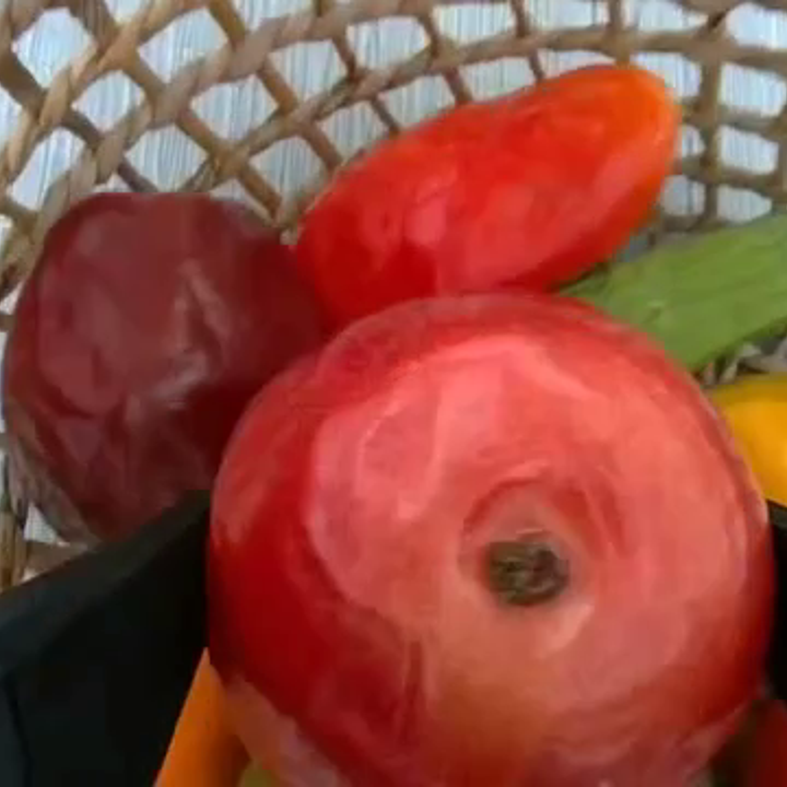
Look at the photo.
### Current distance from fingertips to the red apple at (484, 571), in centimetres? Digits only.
3

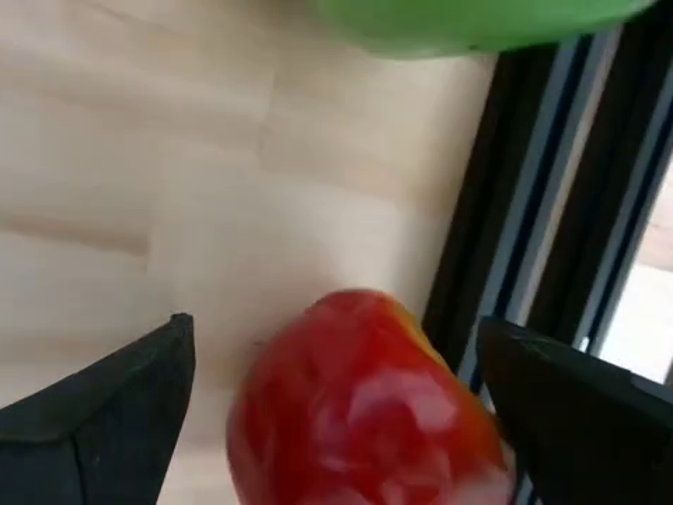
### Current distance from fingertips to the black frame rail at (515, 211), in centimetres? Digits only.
6

